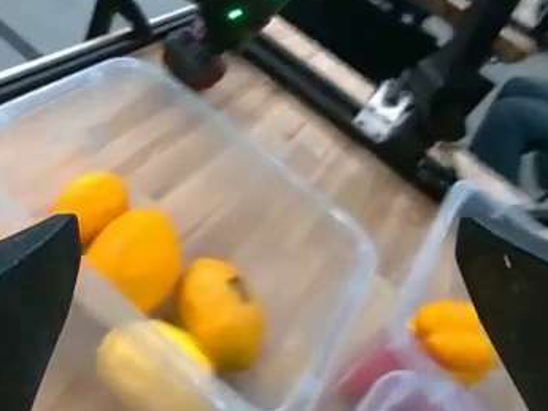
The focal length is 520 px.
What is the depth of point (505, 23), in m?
0.596
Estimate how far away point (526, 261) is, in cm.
8.5
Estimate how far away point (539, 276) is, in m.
0.083
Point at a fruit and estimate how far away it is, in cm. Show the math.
Pixel: (218, 305)
Edge pixels: (190, 267), (253, 362)
Apparent span = √((253 - 190)² + (362 - 267)²) = 114 px
Physical span ≈ 8.8 cm
Distance = focal length × physical span / apparent span = 520 × 8.8 / 114 = 40.1 cm
